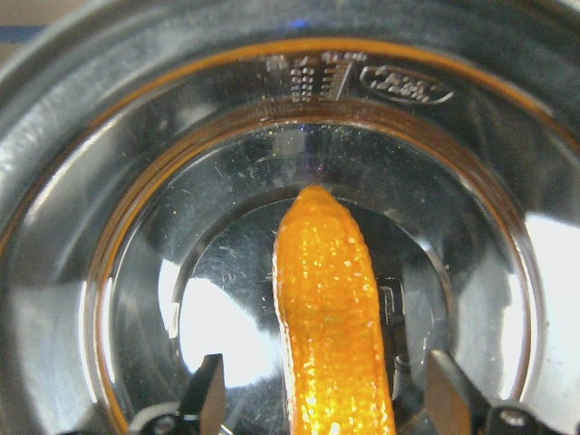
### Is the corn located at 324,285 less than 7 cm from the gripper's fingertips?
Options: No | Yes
Yes

